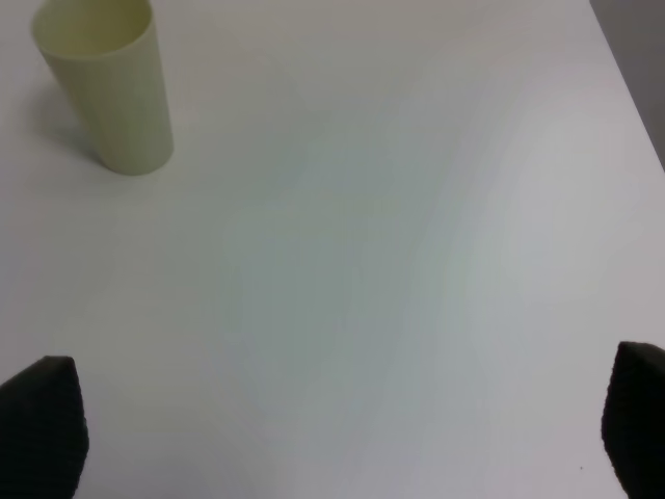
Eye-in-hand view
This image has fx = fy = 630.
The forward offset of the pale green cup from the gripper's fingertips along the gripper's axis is 0.356 meters.
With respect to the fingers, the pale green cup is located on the left.
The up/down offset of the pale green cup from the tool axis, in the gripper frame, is 0.036 meters up.
